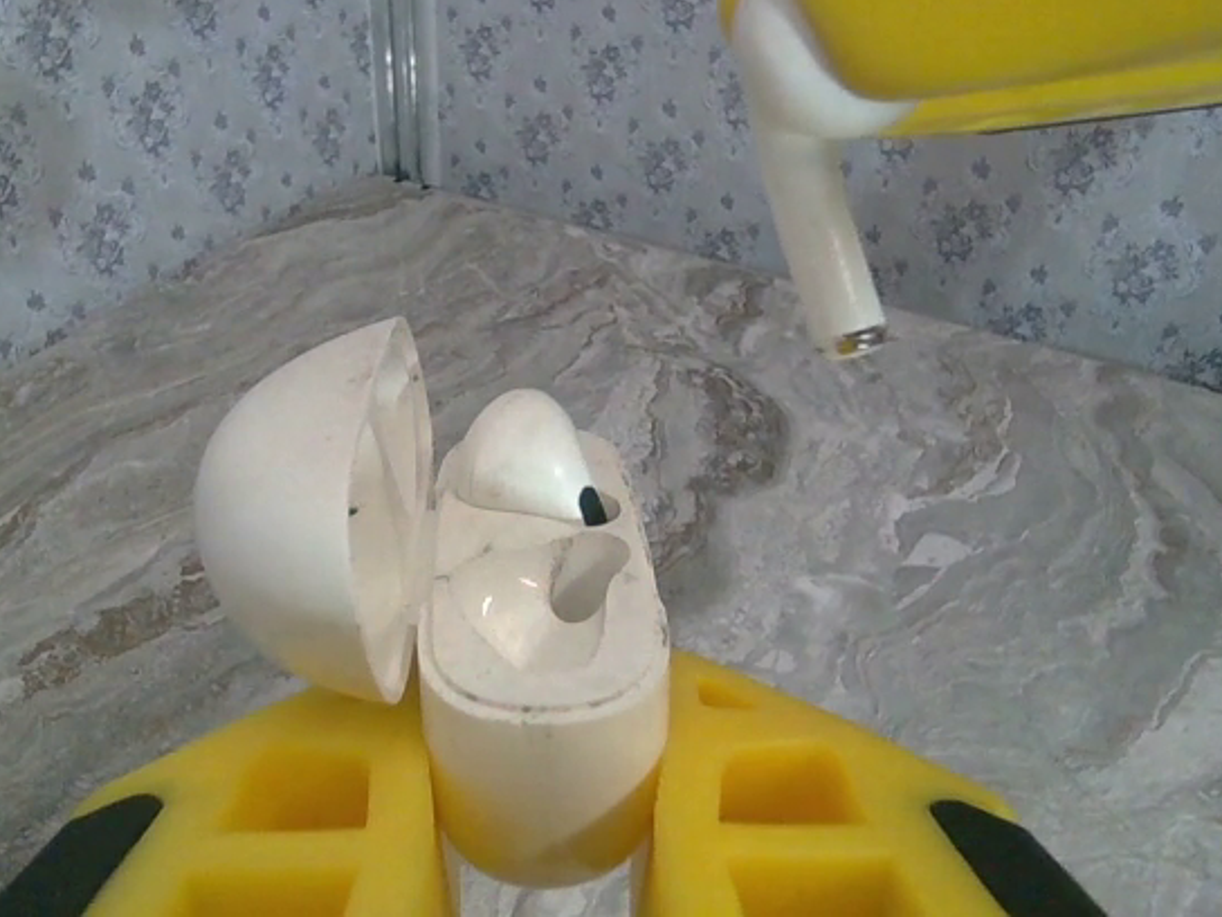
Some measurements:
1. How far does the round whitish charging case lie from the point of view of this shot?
65 mm
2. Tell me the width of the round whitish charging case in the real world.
45 mm
